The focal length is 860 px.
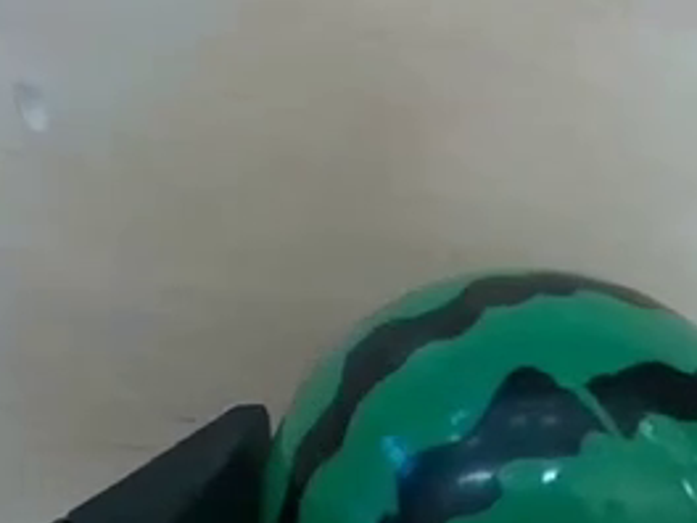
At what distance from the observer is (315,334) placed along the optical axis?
125mm

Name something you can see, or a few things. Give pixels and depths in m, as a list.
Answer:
- toy watermelon (526, 516): 0.073 m

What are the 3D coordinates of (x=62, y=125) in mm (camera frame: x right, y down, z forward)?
(-37, -18, 119)

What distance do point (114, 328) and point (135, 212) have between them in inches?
0.65

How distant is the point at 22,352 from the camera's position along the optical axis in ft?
0.406

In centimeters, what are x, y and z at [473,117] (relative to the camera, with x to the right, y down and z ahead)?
(1.8, -2.0, 12.0)

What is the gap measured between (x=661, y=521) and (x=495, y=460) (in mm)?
16

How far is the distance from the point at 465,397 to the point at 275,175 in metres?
0.053

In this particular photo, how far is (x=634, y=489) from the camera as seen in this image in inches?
2.89

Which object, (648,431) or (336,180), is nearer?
(648,431)

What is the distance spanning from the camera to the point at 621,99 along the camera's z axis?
0.120 m

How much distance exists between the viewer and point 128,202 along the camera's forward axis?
12.1 cm

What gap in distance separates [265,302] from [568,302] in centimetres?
5.1

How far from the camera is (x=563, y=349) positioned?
0.261 ft

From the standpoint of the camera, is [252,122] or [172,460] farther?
[252,122]

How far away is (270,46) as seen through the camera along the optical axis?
11.8 centimetres

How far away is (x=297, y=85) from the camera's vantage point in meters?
0.119
